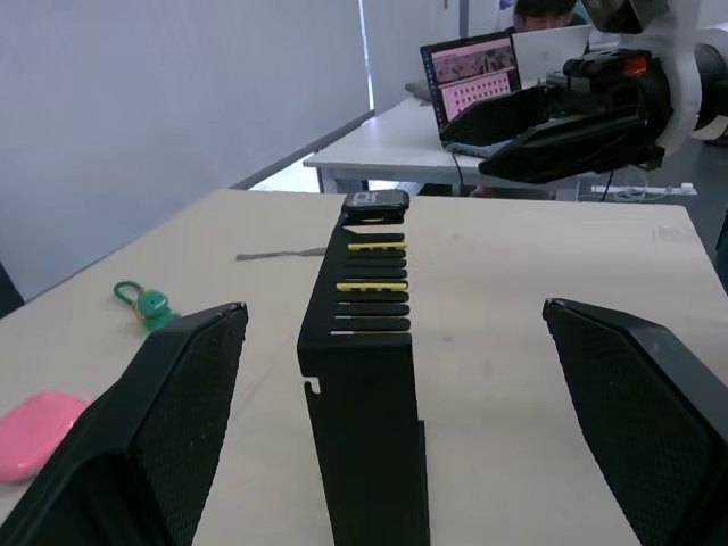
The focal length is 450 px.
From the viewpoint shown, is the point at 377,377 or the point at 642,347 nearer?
the point at 642,347

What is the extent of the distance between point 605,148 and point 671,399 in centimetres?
21.5

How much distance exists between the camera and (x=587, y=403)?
86mm

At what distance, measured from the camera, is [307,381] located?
0.589ft

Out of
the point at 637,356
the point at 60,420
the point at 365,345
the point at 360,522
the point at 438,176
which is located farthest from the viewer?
the point at 438,176

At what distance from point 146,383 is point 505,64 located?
4.361 ft

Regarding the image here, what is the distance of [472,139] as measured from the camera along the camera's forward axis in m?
0.30

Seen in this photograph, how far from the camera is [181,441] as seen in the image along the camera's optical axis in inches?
2.69

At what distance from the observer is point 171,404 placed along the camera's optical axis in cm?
6.6

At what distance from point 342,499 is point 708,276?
1.537 feet

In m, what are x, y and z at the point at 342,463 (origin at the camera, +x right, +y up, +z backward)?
(-0.005, -0.084, -0.200)

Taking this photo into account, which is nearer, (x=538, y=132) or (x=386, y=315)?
(x=386, y=315)

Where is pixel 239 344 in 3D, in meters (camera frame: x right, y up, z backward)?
(-0.026, -0.015, -0.101)

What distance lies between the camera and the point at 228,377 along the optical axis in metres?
0.09

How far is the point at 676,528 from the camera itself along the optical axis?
0.06 metres

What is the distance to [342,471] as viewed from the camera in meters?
0.20

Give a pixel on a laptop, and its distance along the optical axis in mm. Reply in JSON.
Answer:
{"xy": [469, 76], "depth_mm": 1102}
